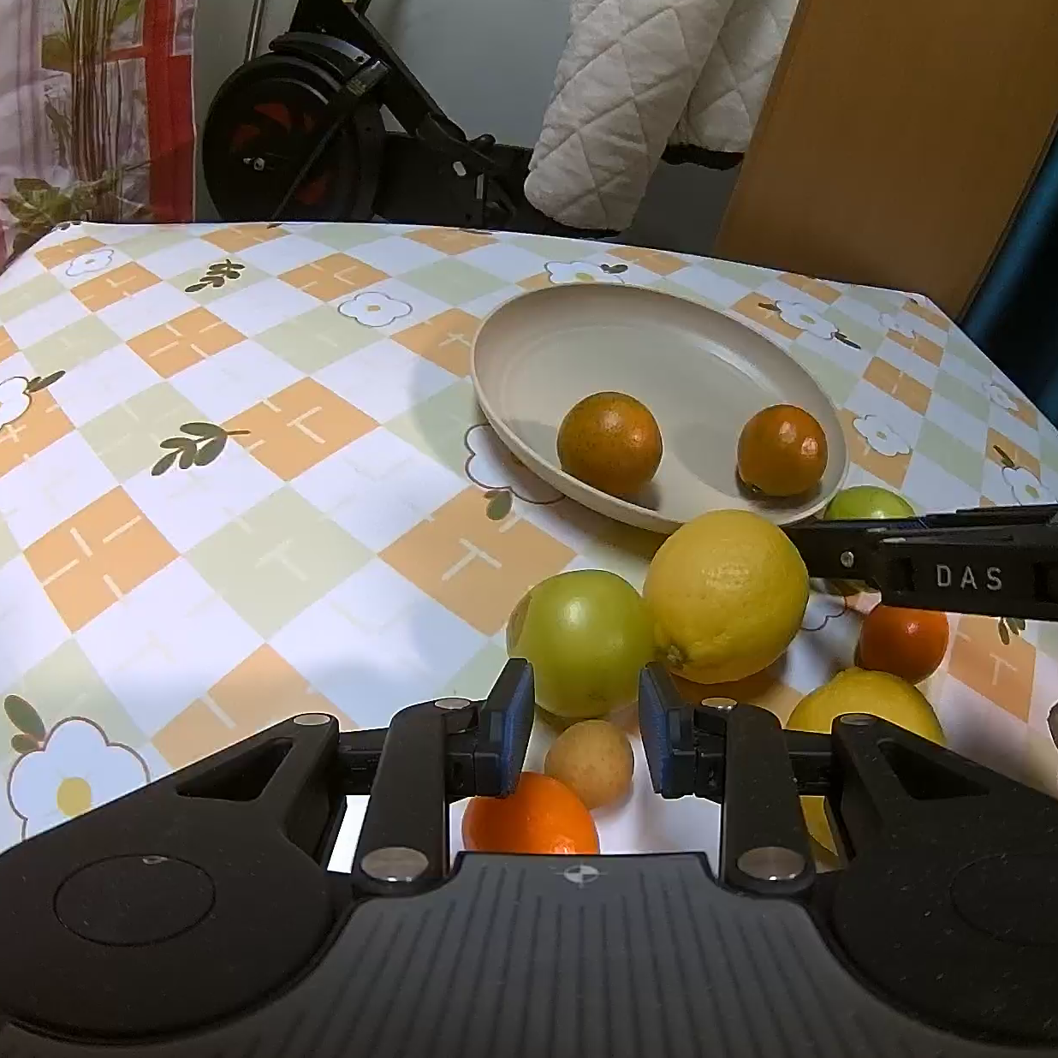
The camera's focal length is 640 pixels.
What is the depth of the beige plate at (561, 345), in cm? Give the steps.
True size ≈ 19.3 cm
Opposite edges: (473, 350), (844, 474)
Size in the image = √((844 − 473)² + (474 − 350)²) = 391 px
Depth = focal length × true size ÷ size in the image = 640 × 19.3 ÷ 391 = 31.6 cm
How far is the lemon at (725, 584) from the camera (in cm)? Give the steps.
True size ≈ 5.8 cm
Opposite edges: (710, 513), (745, 677)
Size in the image = √((745 − 710)² + (677 − 513)²) = 168 px
Depth = focal length × true size ÷ size in the image = 640 × 5.8 ÷ 168 = 22.1 cm
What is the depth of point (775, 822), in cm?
6.9
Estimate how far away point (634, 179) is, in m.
0.783
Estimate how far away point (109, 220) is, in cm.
70.0
